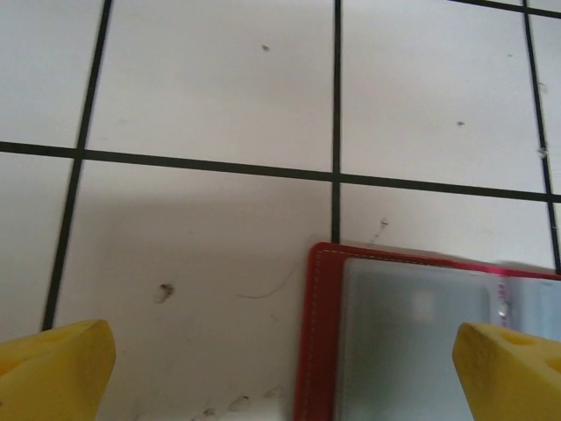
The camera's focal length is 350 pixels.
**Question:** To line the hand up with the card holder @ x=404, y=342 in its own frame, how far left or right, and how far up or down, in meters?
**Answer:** The in-plane displacement from the gripper axis to the card holder @ x=404, y=342 amounts to 0.046 m right and 0.029 m down.

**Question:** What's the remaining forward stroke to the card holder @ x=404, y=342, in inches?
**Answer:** 1.0 in or so.

